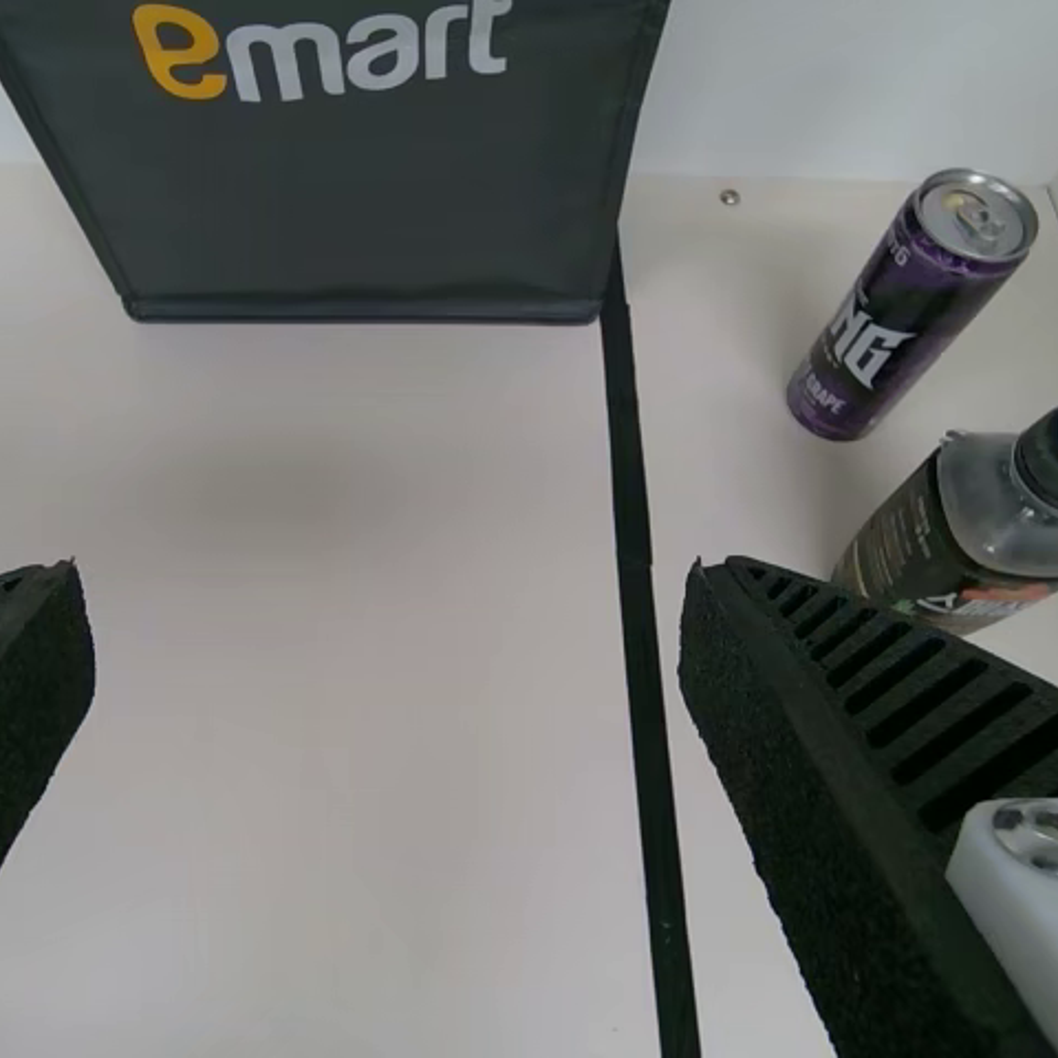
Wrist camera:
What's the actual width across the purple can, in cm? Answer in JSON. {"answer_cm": 5.3}
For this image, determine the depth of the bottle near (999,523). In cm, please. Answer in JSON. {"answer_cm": 33.8}
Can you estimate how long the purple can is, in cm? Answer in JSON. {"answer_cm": 15.5}
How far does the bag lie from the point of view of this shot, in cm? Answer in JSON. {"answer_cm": 40.4}
